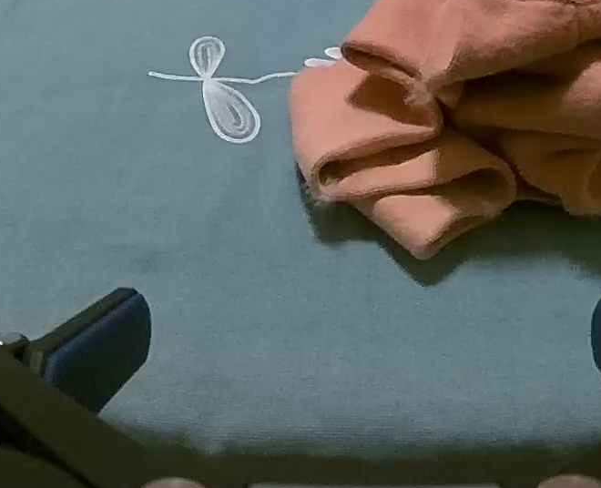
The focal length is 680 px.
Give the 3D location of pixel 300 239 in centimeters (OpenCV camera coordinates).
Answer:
(0.0, -0.1, 24.1)

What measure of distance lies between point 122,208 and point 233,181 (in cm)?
4.5

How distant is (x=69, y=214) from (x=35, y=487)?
0.204m

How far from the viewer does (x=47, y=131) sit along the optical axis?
11.59 inches

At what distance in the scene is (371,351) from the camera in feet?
0.678

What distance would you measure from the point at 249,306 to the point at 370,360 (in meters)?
0.043

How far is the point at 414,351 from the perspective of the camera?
205 millimetres

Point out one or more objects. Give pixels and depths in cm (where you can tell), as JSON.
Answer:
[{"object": "salmon-pink sweater", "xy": [542, 70]}, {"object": "bed", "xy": [16, 85], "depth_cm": 32.5}]

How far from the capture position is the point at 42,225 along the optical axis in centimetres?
25.2

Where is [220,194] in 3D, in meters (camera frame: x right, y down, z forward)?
(-0.030, -0.018, 0.260)

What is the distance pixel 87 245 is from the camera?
0.800 feet

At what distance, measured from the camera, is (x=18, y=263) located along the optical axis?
0.239 metres

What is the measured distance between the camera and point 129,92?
0.313 metres

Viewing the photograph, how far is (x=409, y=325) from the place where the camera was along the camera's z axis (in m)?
0.212
